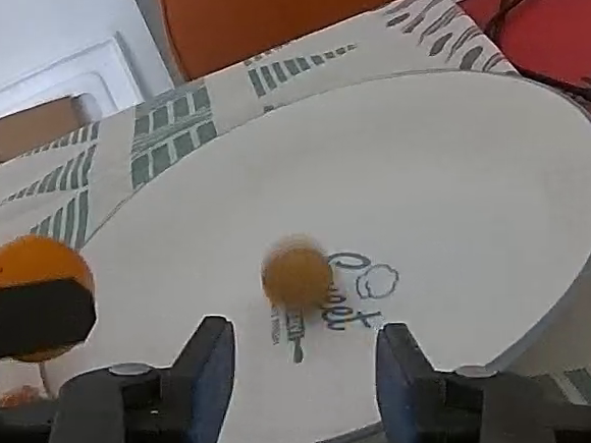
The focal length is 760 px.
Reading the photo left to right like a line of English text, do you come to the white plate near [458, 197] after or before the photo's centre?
After.

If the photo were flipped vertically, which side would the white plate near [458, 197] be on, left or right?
Right.

